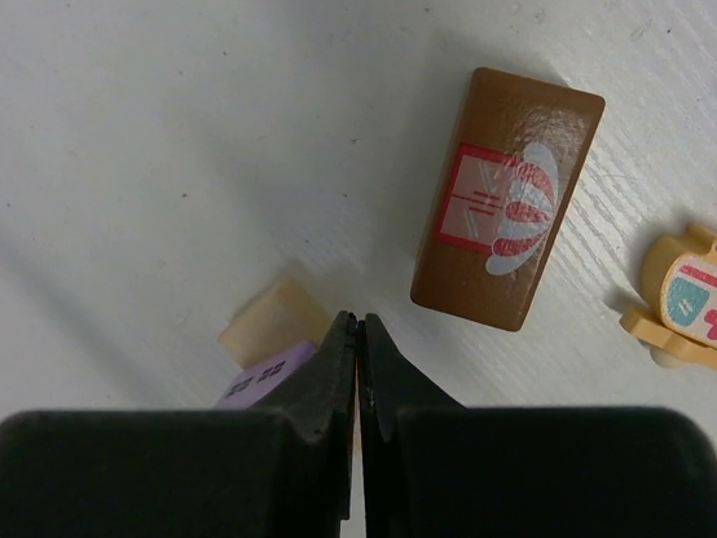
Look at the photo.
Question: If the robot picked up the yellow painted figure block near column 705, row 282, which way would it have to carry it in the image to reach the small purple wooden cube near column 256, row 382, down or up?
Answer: down

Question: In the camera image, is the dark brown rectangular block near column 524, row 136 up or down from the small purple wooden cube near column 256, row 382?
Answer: up

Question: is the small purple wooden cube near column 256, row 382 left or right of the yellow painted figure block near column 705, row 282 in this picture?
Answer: left

